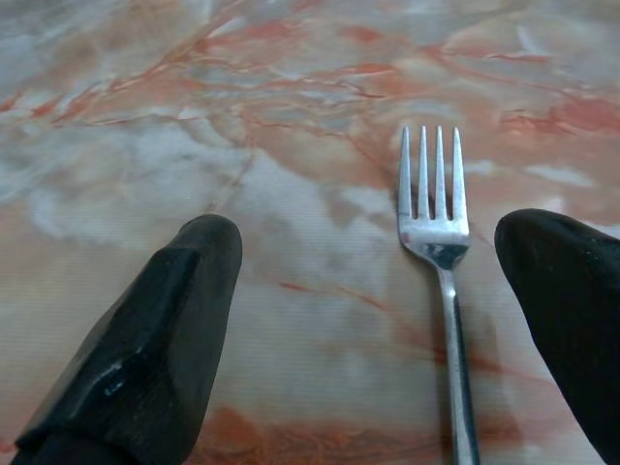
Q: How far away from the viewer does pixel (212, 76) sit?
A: 19.8 cm.
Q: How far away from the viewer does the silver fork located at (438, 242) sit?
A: 12.2 cm.
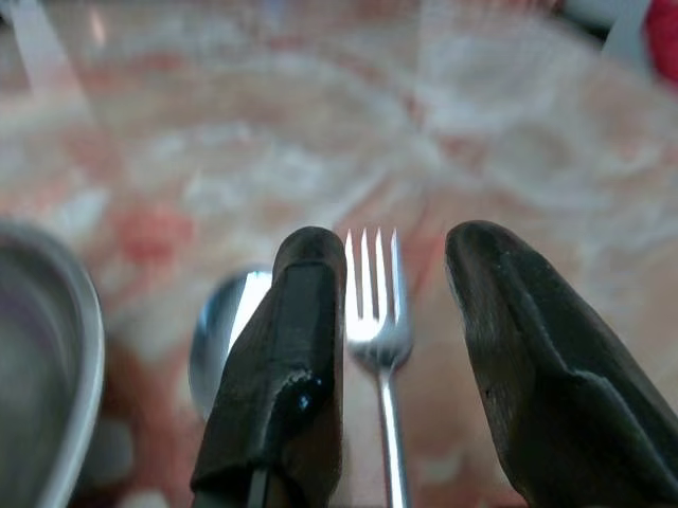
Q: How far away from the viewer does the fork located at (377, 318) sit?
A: 14.5 cm.
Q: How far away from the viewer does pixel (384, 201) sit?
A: 20.5 cm.
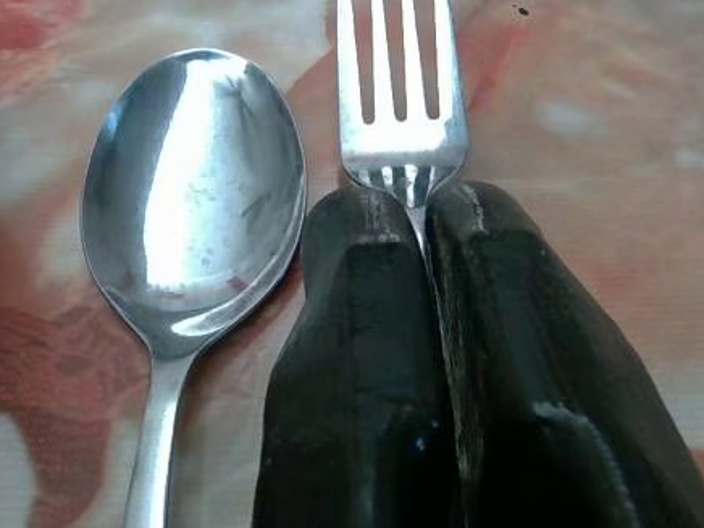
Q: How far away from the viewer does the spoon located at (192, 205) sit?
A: 10.3 cm.
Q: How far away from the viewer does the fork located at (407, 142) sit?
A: 13.0 cm.
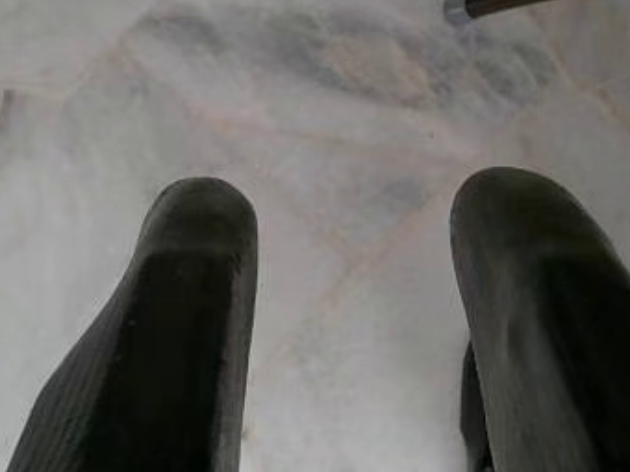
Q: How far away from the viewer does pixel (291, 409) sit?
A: 64.7 cm.
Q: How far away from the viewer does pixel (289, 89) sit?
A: 65.6 cm.
